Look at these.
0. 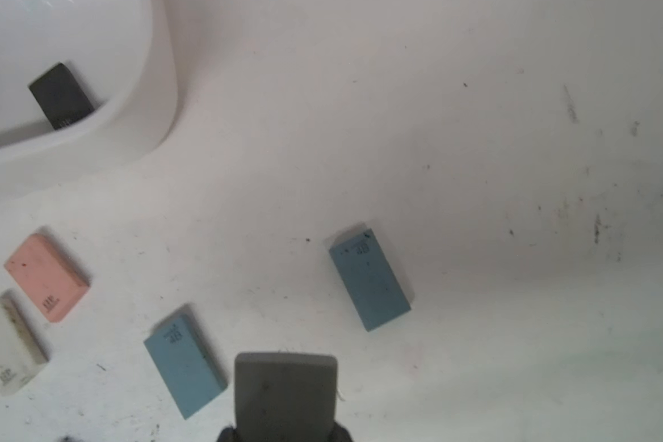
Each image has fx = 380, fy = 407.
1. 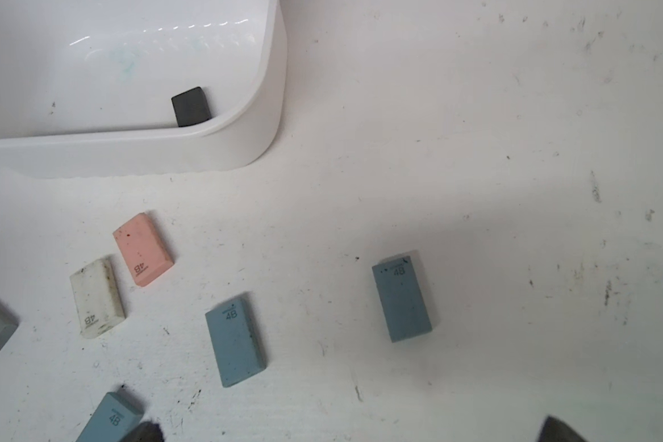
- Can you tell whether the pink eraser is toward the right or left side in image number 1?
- Left.
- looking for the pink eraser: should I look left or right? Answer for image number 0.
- Left.
